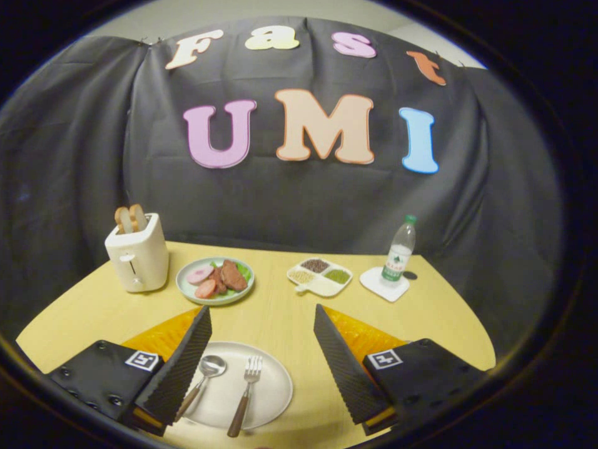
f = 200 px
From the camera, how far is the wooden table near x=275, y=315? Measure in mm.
398 mm from the camera.
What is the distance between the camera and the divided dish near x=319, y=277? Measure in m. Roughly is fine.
Roughly 0.54 m.
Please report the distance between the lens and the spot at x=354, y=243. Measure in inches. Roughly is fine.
About 31 in.
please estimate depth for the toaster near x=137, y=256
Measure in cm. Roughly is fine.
Looks like 36 cm.
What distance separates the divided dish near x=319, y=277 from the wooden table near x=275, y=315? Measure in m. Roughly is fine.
Around 0.19 m, point to point.
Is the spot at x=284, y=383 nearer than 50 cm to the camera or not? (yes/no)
Yes.
